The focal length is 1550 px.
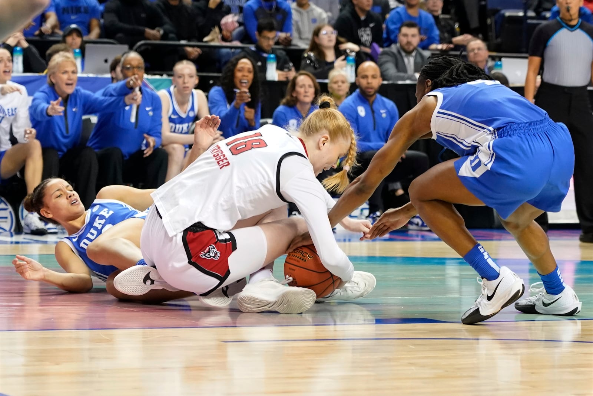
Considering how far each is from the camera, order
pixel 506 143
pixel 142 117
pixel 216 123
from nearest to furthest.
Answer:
pixel 506 143 → pixel 216 123 → pixel 142 117

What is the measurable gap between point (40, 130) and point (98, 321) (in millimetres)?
8662

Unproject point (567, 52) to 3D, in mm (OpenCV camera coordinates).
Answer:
(2500, -1343, 14273)

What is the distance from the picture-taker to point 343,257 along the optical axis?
22.1ft

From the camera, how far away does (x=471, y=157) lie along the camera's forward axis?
6562mm

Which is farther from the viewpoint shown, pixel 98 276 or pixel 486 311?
pixel 98 276

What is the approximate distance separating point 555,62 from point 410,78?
4796 millimetres

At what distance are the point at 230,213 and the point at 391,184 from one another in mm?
10457

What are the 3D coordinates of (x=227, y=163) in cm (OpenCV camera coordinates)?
(-30, -15, 682)

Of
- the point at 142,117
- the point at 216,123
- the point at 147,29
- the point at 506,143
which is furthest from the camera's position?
the point at 147,29

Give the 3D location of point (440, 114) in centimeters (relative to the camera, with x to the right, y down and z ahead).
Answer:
(61, -35, 655)

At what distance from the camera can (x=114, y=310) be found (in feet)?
23.4

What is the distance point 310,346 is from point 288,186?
4.44ft

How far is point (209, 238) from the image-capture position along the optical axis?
670 cm

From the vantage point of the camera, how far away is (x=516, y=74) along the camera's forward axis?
65.8 ft

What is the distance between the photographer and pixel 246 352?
5.20m

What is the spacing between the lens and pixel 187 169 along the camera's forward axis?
7.04m

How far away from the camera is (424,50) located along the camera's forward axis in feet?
71.3

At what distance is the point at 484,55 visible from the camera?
18141mm

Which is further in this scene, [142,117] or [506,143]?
[142,117]

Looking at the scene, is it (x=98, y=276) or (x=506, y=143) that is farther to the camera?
(x=98, y=276)

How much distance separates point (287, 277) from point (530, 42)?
7.81 meters

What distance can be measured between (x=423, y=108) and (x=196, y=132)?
200 cm
